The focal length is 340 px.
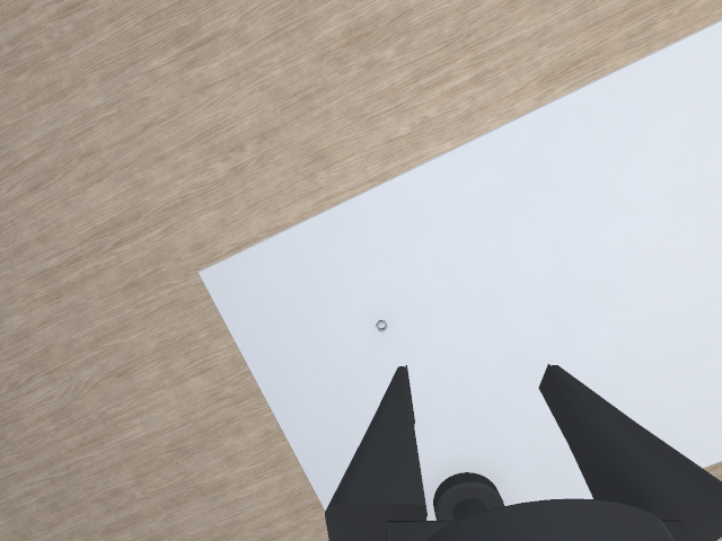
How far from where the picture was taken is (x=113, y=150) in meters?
1.03

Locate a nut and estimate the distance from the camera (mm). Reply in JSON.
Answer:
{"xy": [384, 328], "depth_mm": 421}

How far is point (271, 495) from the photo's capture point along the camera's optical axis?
3.869ft

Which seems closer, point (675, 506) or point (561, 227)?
point (675, 506)

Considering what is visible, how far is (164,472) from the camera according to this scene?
1.18m

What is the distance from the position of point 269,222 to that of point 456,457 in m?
0.83

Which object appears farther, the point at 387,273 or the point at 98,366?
the point at 98,366

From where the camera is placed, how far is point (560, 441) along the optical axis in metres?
0.44

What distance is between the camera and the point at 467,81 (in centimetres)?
97.4

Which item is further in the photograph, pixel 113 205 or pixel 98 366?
pixel 98 366

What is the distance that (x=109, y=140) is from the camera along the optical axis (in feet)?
3.37

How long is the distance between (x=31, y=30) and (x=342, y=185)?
1016 millimetres

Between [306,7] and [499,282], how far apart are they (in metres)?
0.99

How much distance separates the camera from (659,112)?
380mm

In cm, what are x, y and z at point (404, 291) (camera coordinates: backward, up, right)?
(-41.8, -2.6, 5.4)

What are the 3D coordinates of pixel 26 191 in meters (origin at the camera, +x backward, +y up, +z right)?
(-1.058, 0.249, -1.047)

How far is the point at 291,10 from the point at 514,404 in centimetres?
112.6

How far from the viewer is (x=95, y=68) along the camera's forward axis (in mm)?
1001
